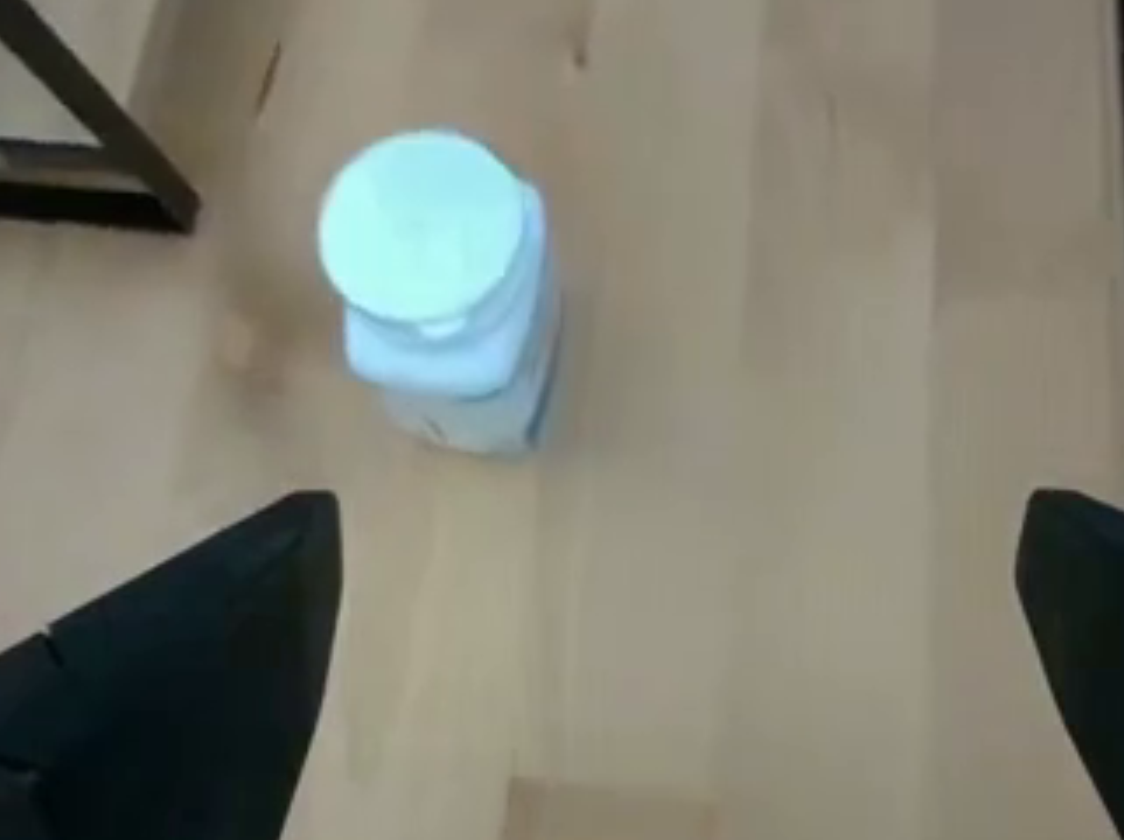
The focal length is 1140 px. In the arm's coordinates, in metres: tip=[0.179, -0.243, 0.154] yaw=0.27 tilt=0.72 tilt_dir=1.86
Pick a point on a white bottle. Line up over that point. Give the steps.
White bottle: pixel (432, 218)
Where the gripper would land: (629, 694)
Error right in the image ≈ -0.037 m
Error up in the image ≈ 0.079 m
Image right, in the arm's axes = (cos(yaw), sin(yaw)) = (cos(0.27), sin(0.27)) = (0.964, 0.267)
Image up, in the arm's axes = (-sin(yaw), cos(yaw)) = (-0.267, 0.964)
Move = error right * image right + error up * image up = -0.037 * (0.964, 0.267) + 0.079 * (-0.267, 0.964) = (-0.057, 0.066) m
Goal = tip + move = (0.179, -0.243) + (-0.057, 0.066) = (0.122, -0.177) m
Distance to move = sqrt((-0.057)^2 + 0.066^2) = 0.087 m
Lined up to begin with (within 0.02 m)? 0.087 >= 0.02, so no
